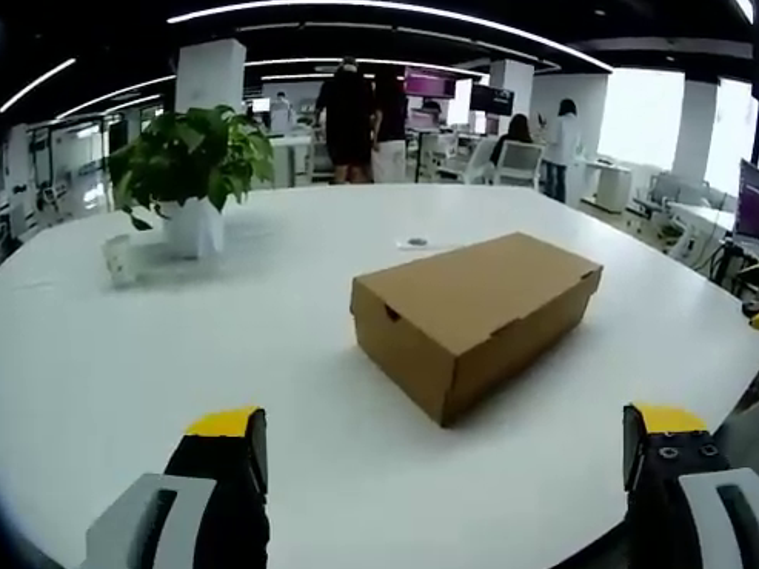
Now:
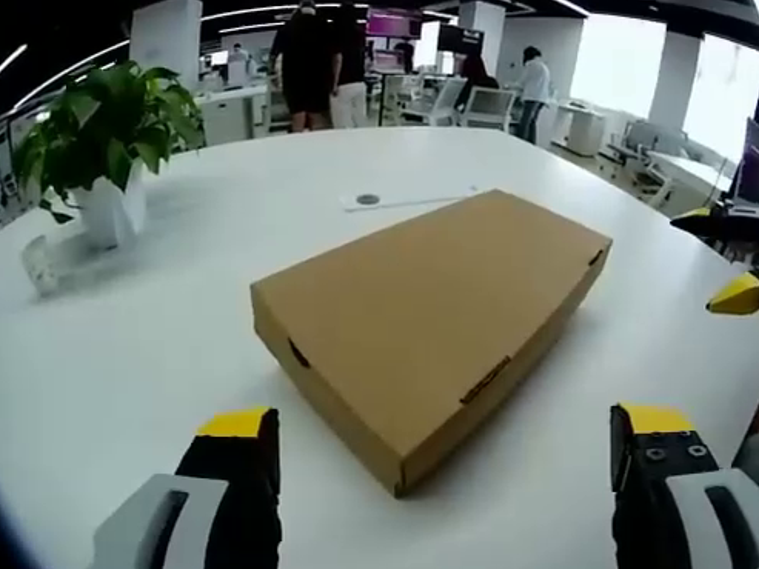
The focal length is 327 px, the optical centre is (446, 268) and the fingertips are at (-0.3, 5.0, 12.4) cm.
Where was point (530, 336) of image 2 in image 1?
[535, 309]
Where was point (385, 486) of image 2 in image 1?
[432, 417]
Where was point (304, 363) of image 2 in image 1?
[394, 318]
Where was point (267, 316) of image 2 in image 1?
[366, 295]
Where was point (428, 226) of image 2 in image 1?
[469, 253]
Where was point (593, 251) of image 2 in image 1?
[585, 270]
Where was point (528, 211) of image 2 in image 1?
[540, 246]
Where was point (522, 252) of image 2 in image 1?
[532, 269]
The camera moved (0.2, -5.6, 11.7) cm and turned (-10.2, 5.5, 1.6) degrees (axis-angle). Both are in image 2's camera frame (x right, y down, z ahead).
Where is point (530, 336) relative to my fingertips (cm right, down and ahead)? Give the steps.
In image 1: (535, 309)
Lens distortion: small
Corrected for the turn = (535, 309) rotated by (10.2, -5.5, -1.6) degrees = (502, 248)
Parallax in y = 248 - 336 = -88 px
Pixels from centre = 248 - 268 = -20 px
Depth = (focal length × move down - pixels from centre × move ahead) / parallax = (327 × (-5.6) - (-20) × 11.7) / (-88) = (-1831.2 - (-234)) / (-88) = -1597.2 / (-88) = 18.2 cm
Right of the camera ≈ 4.9 cm
Down from the camera ≈ 3.9 cm
Offset = (right, down, depth) - fingertips = (4.9, 3.9, 18.2) - (-0.3, 5.0, 12.4) = (5.2, -1.1, 5.8) cm
Between the fingers? no
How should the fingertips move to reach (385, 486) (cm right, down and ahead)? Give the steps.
In image 1: (432, 417)
Lens distortion: too large to triangulate
Depth ≈ 17.3 cm
Right of the camera ≈ -3.9 cm
Down from the camera ≈ 14.1 cm
Offset = (right, down, depth) - fingertips = (-3.9, 14.1, 17.3) - (-0.3, 5.0, 12.4) = (-3.6, 9.1, 4.9) cm
Between the fingers? no
